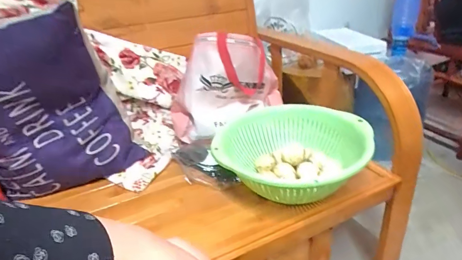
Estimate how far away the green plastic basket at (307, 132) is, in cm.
63.2
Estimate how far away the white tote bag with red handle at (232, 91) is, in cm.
80.1
